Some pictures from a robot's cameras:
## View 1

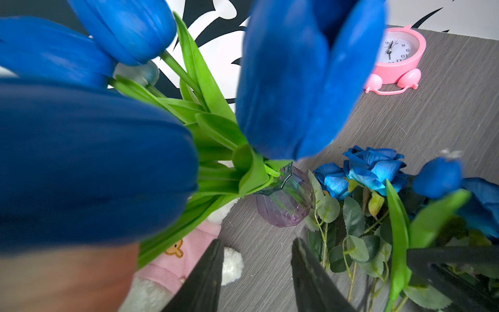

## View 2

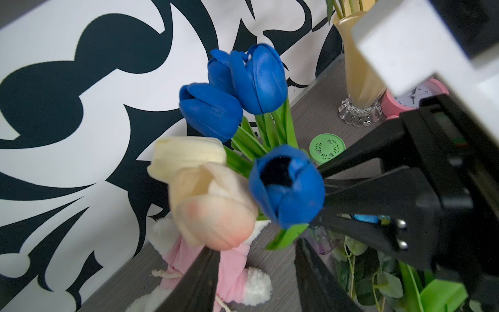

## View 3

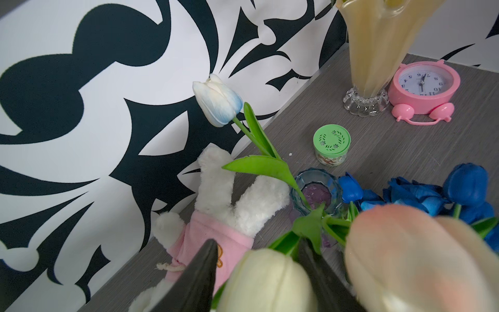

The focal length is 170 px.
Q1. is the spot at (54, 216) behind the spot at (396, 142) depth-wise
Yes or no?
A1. No

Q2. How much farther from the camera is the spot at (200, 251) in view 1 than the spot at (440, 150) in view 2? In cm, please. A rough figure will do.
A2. 17 cm

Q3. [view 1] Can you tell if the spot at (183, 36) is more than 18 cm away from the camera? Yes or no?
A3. No

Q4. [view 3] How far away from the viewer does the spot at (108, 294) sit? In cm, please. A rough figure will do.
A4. About 38 cm

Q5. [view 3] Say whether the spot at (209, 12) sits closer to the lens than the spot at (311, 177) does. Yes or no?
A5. No

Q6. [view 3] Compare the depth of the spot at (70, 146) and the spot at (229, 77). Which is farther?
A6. The spot at (229, 77)

